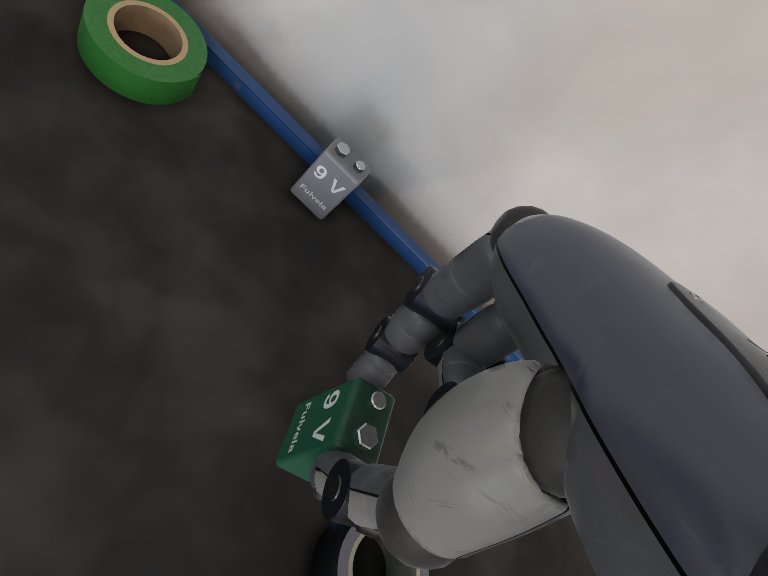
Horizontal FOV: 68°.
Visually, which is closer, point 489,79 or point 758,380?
point 758,380

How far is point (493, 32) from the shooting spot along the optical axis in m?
0.29

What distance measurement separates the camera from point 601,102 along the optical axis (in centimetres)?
28.6

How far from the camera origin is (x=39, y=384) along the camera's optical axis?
22.8 cm

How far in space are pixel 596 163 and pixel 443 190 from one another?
9.4 cm

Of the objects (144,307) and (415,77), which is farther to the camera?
(415,77)

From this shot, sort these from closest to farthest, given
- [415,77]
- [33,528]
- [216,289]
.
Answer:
[33,528] → [216,289] → [415,77]

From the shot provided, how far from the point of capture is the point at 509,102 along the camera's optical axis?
30.6 cm

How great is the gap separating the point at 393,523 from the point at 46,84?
0.27m

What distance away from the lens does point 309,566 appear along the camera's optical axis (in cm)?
26.3

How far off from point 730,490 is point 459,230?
1.032 ft

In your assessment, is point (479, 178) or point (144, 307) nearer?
point (144, 307)

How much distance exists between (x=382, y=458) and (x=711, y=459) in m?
0.25

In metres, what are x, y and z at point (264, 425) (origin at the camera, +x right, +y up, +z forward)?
(-0.058, -0.066, 0.276)

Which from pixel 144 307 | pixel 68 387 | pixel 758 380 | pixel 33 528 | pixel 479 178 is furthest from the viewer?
pixel 479 178

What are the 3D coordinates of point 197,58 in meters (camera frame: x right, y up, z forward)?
(-0.102, 0.126, 0.313)

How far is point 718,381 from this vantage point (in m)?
0.08

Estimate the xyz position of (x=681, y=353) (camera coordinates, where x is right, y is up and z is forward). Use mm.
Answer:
(44, -10, 86)

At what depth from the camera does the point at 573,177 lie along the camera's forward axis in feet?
1.04

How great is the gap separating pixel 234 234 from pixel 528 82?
0.569ft

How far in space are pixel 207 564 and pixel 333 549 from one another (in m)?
0.05

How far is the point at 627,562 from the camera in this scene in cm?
7.4

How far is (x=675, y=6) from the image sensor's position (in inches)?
9.71
